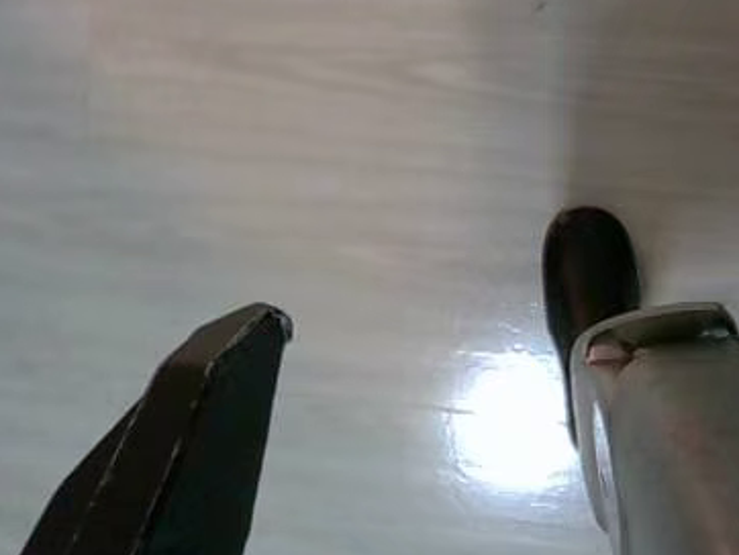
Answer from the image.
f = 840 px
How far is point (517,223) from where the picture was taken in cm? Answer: 60.2 centimetres
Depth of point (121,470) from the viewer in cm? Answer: 8.0 centimetres
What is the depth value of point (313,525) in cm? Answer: 67.6 centimetres
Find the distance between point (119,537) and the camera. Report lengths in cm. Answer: 7.4 centimetres
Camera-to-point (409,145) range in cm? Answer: 60.5 centimetres
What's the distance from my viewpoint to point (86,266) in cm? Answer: 67.3 centimetres
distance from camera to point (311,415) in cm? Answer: 65.9 centimetres
